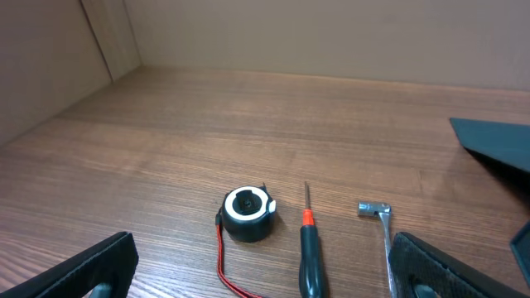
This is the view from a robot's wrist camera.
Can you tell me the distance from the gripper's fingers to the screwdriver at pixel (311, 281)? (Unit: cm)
around 15.0 cm
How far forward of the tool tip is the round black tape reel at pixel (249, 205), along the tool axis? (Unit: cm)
around 15.0 cm
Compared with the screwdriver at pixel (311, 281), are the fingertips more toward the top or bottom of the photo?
top
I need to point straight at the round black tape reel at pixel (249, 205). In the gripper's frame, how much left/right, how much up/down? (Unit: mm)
left: 16 mm / down: 99 mm
